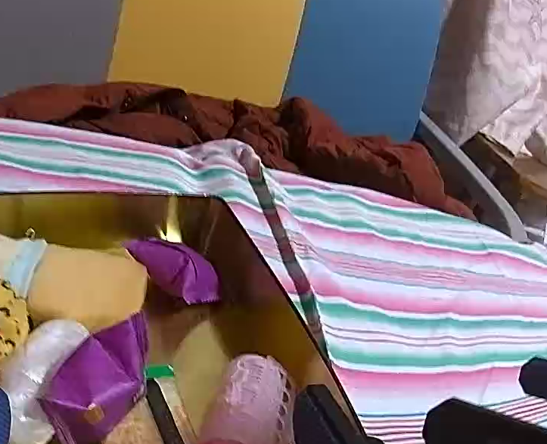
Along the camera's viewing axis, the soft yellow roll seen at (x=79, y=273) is 257 millimetres out.
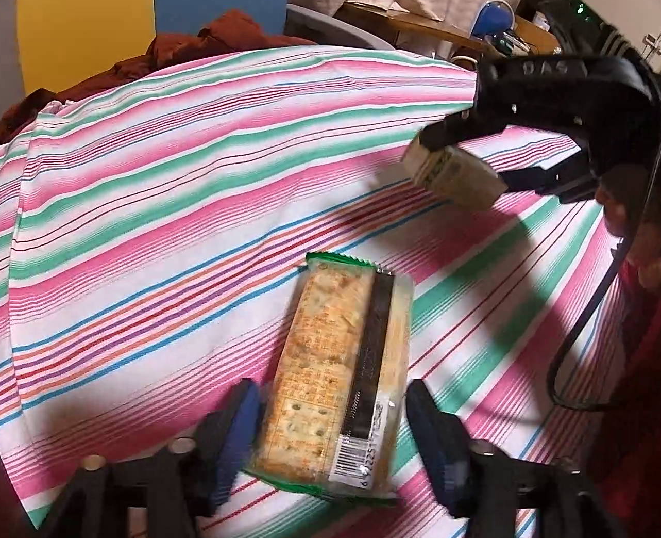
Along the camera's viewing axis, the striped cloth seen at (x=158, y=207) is 180 millimetres out.
